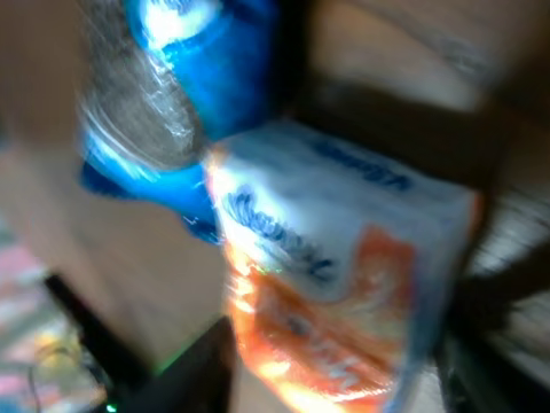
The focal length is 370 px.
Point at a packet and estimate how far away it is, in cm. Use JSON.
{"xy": [346, 228], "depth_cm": 6.6}
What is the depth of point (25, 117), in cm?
23.7
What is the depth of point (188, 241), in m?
0.170
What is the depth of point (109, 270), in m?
0.287
